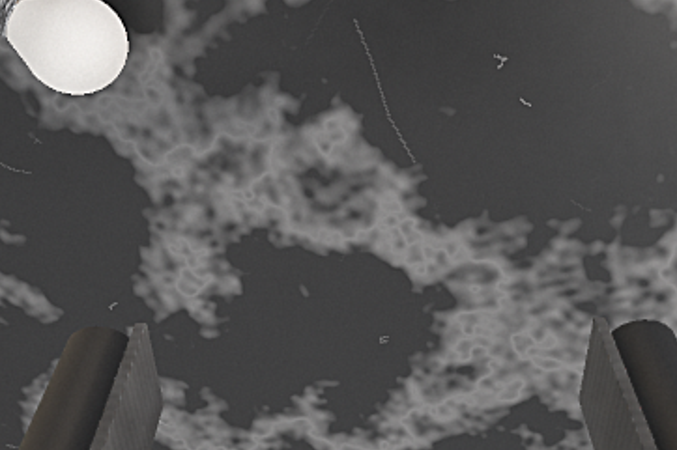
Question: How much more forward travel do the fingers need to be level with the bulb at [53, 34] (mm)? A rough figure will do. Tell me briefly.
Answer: I'd say 104 mm.

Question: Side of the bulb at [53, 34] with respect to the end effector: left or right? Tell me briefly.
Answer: Left!

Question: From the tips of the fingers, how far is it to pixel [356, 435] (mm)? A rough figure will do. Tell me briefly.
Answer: roughly 187 mm

